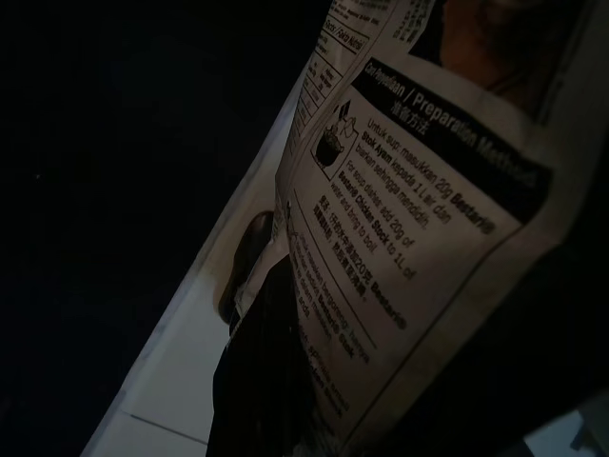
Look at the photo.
In this image, the depth of the surface at (363, 212) is roughly 3 in.
In this image, the depth of the surface at (217, 308) is roughly 27 in.
In this image, the depth of the surface at (326, 299) is roughly 3 in.
In this image, the depth of the surface at (310, 324) is roughly 3 in.
In this image, the depth of the surface at (293, 292) is roughly 3 in.
In this image, the depth of the surface at (338, 168) is roughly 3 in.
